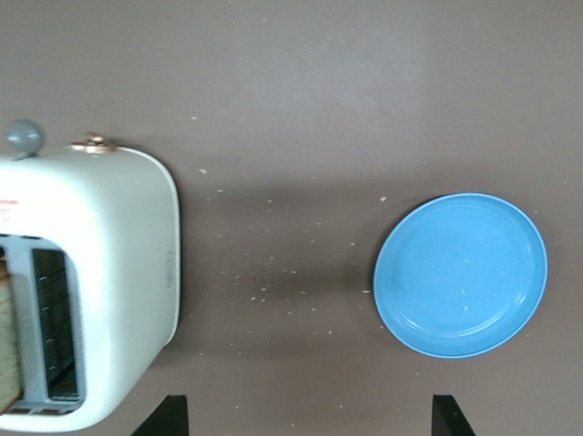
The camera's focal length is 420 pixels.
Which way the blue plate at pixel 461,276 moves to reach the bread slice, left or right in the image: left.
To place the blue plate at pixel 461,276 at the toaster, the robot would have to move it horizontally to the left in the image.
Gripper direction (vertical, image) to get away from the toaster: down.
